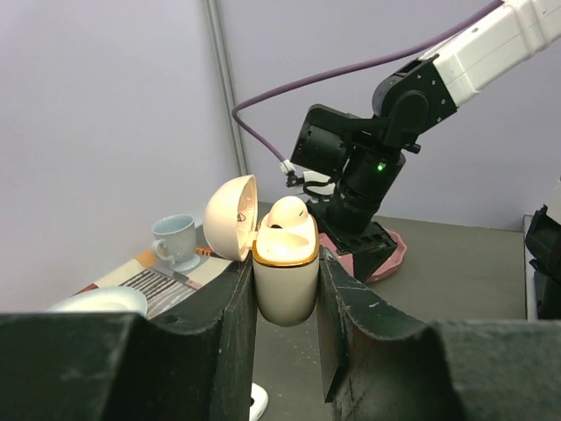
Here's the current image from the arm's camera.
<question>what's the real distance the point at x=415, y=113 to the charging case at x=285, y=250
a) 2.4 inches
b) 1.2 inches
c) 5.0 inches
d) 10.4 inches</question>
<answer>d)</answer>
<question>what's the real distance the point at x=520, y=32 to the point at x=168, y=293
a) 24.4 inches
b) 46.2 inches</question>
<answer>a)</answer>
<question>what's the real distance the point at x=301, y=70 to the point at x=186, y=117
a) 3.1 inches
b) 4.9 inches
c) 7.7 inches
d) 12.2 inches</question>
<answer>d)</answer>
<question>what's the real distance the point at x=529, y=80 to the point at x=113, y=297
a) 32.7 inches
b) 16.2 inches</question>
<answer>a)</answer>
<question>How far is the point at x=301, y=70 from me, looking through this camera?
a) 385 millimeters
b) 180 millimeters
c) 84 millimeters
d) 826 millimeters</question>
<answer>d)</answer>
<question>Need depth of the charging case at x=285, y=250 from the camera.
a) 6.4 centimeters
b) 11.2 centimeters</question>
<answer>b)</answer>
